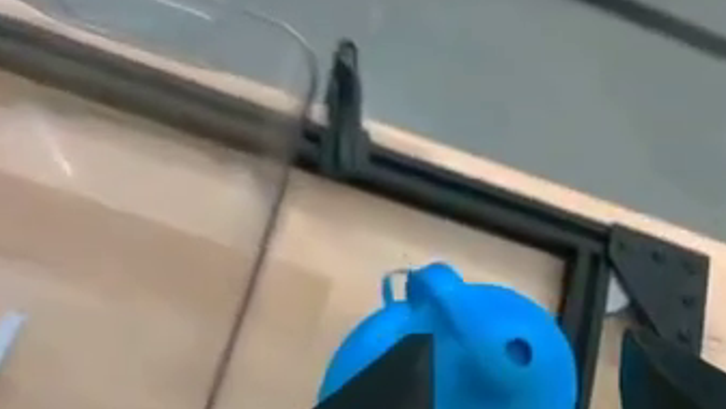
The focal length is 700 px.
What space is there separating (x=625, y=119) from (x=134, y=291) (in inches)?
53.91

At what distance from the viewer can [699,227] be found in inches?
55.54

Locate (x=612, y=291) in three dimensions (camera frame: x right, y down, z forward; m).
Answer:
(0.132, 0.046, 0.354)

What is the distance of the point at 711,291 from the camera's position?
14.74 inches

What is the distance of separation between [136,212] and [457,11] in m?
1.319

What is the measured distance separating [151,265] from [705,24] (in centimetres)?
169.2

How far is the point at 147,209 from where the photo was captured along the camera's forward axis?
1.181 feet

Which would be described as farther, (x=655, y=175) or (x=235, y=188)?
(x=655, y=175)

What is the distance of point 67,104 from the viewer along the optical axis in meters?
0.379

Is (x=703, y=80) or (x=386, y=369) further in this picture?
(x=703, y=80)

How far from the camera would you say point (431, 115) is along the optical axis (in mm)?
1440

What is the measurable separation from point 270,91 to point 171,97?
0.049 meters

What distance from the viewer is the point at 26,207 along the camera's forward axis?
1.162ft

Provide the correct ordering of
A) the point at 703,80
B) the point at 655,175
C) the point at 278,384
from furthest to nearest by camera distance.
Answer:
the point at 703,80, the point at 655,175, the point at 278,384

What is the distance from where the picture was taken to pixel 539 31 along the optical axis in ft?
5.164

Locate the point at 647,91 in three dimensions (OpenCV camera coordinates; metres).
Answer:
(0.652, -0.262, 1.545)

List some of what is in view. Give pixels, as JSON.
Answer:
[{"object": "blue bottle", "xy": [447, 403]}]

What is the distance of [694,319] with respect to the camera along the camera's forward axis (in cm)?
34.8
